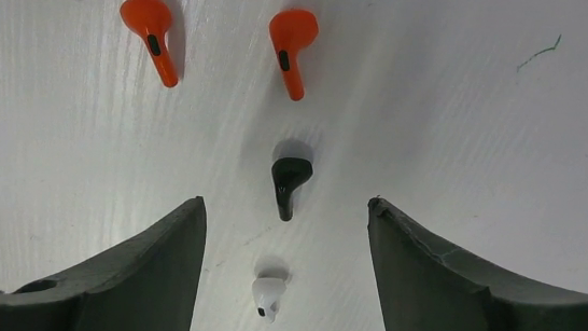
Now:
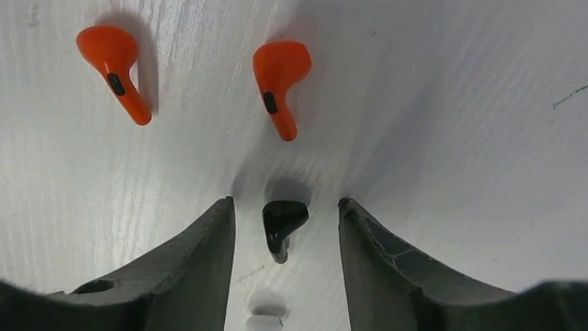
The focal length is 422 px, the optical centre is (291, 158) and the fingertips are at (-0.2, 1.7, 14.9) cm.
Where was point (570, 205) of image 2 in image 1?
[536, 161]
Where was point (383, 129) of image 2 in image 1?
[378, 91]
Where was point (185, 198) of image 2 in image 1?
[202, 160]
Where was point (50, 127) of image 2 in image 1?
[84, 94]
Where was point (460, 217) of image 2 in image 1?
[444, 173]
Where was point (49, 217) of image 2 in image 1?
[74, 182]
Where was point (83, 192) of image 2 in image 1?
[108, 156]
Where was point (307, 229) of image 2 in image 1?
[312, 185]
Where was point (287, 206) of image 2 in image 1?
[293, 162]
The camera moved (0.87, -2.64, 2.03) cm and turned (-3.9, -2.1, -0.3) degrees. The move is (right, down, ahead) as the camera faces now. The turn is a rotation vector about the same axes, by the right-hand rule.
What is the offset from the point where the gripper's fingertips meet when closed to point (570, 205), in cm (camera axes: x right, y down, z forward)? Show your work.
Match in image 1: (536, 161)
Lens distortion: small
Without the rotation = (536, 161) rotated by (3.9, 2.1, 0.3) degrees = (558, 133)
Shift in y = 133 - 205 = -72 px
Pixels from centre = 133 - 158 = -25 px
Depth = (focal length × move down - pixels from centre × move ahead) / shift = (422 × (-2.64) - (-25) × 2.03) / (-72) = (-1114.08 - (-50.75)) / (-72) = -1063.33 / (-72) = 14.8 cm
Right of the camera = (x - centre x) × depth / focal length = (570 - 291) × 14.8 / 422 = 9.8 cm
Down from the camera = (y - centre y) × depth / focal length = (205 - 158) × 14.8 / 422 = 1.6 cm
From the fingertips = (right, down, depth) - fingertips = (9.8, 1.6, 14.8) - (-0.2, 1.7, 14.9) = (10.0, -0.1, -0.1) cm
Would closing now pinch that exact spot? no
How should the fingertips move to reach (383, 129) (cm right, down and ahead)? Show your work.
Match in image 1: (378, 91)
Lens distortion: small
Without the rotation = (378, 91) rotated by (3.9, 2.1, 0.3) degrees = (396, 61)
Shift in y = 61 - 129 = -68 px
Pixels from centre = 61 - 158 = -97 px
Depth = (focal length × move down - pixels from centre × move ahead) / shift = (422 × (-2.64) - (-97) × 2.03) / (-68) = (-1114.08 - (-196.91)) / (-68) = -917.17 / (-68) = 13.5 cm
Right of the camera = (x - centre x) × depth / focal length = (383 - 291) × 13.5 / 422 = 2.9 cm
Down from the camera = (y - centre y) × depth / focal length = (129 - 158) × 13.5 / 422 = -0.9 cm
From the fingertips = (right, down, depth) - fingertips = (2.9, -0.9, 13.5) - (-0.2, 1.7, 14.9) = (3.1, -2.6, -1.4) cm
Would closing now pinch that exact spot? no
